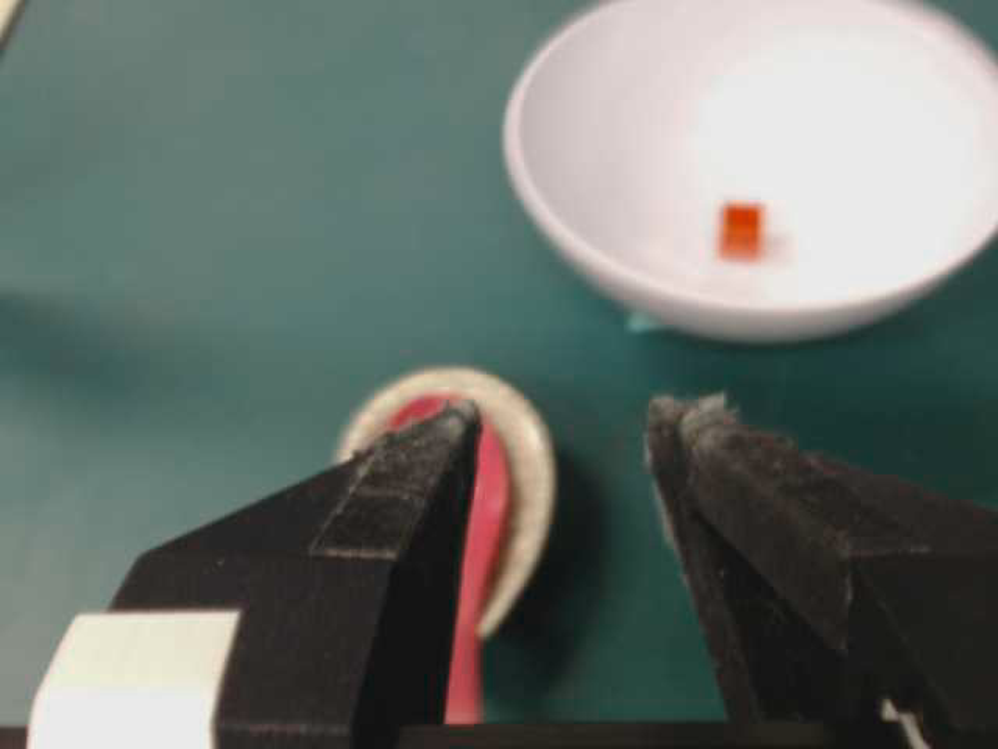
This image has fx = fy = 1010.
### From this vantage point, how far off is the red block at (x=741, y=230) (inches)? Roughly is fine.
Around 13 in.

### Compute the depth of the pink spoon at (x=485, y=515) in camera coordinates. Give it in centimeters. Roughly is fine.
Roughly 29 cm from the viewpoint.

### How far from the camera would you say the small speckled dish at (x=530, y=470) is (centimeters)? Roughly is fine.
It's 29 cm away.

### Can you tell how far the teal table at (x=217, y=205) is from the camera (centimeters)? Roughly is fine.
Roughly 40 cm from the viewpoint.

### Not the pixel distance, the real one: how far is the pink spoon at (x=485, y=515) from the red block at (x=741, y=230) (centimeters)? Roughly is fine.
It's about 13 cm.

